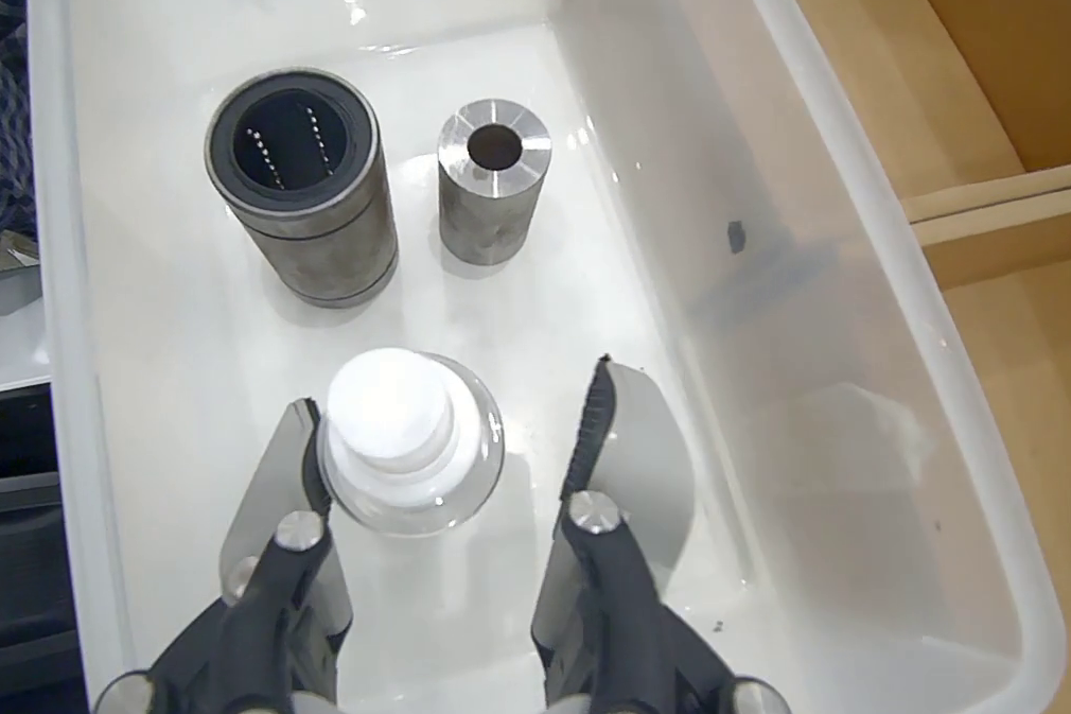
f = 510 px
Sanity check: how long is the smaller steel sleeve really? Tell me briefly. Best guess, 5.9 cm.
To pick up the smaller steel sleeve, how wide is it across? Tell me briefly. Just about 3.6 cm.
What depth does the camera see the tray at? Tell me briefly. It's about 12.0 cm away.
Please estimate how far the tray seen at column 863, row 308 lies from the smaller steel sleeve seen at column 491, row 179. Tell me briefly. About 11.3 cm apart.
